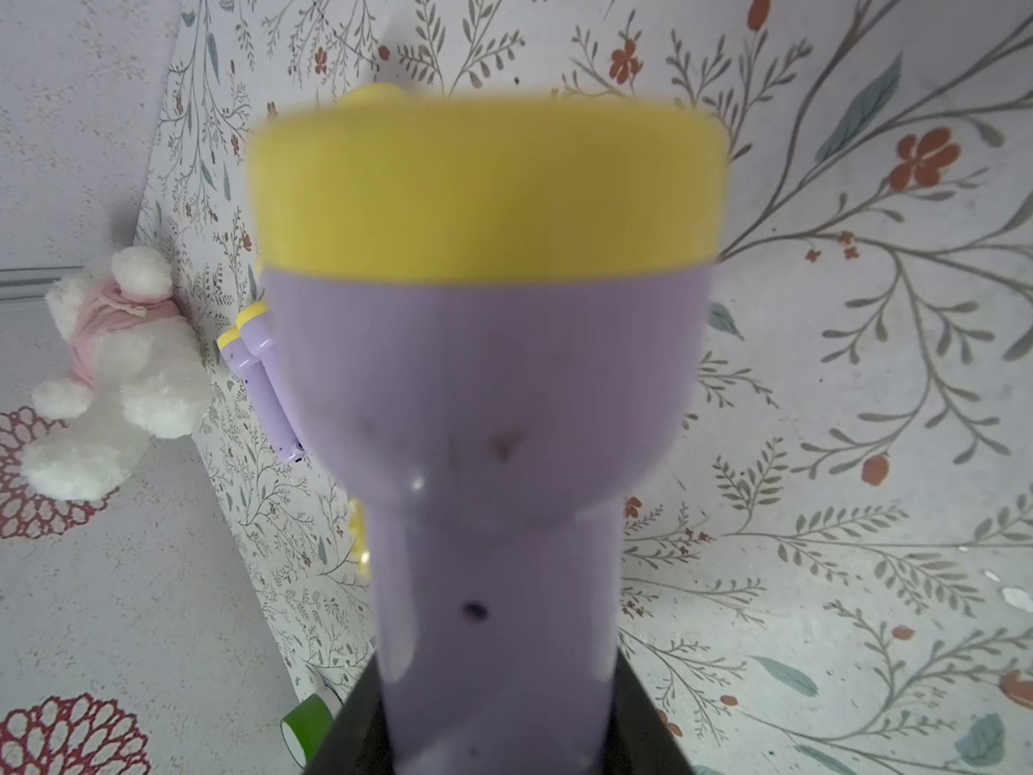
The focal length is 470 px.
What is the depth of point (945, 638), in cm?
16.7
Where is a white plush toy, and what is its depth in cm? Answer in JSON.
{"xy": [135, 395], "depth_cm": 44.1}
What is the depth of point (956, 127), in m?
0.13
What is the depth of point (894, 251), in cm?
15.0
